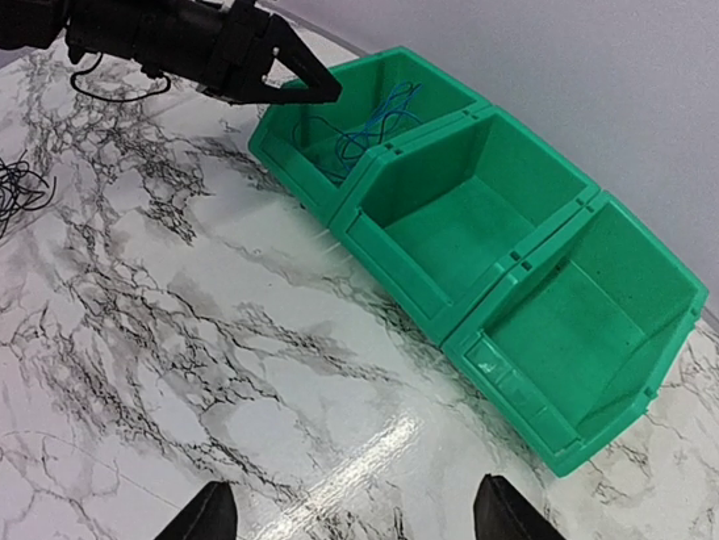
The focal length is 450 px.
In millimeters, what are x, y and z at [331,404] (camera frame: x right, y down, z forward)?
(-18, 89, 291)

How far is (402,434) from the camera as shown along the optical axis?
0.284 metres

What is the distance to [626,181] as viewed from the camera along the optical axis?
1.306ft

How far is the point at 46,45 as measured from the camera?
0.226 meters

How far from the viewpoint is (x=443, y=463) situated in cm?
27.4

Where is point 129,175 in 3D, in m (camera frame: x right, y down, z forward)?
(-0.222, -0.092, 0.394)

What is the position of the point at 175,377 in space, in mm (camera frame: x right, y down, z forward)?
(-127, 74, 290)

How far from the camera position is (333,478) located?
0.263m

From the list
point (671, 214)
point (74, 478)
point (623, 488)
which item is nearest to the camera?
point (74, 478)

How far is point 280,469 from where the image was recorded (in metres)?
0.263

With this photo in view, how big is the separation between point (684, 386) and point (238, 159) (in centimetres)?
46.0

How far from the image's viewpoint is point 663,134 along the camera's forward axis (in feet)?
1.119

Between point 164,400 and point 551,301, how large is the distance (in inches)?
11.98

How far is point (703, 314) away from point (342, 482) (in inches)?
15.07

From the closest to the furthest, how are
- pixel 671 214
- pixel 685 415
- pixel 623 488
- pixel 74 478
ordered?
1. pixel 74 478
2. pixel 623 488
3. pixel 685 415
4. pixel 671 214

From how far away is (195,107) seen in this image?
0.461m

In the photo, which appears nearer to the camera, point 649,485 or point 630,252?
point 649,485

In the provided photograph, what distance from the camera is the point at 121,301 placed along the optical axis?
0.318m

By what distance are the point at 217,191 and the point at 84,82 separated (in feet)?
1.016

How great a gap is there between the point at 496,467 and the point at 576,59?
0.366 metres

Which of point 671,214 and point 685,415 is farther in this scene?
point 671,214

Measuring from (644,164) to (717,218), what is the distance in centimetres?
8.9

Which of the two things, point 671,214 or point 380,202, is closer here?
point 380,202
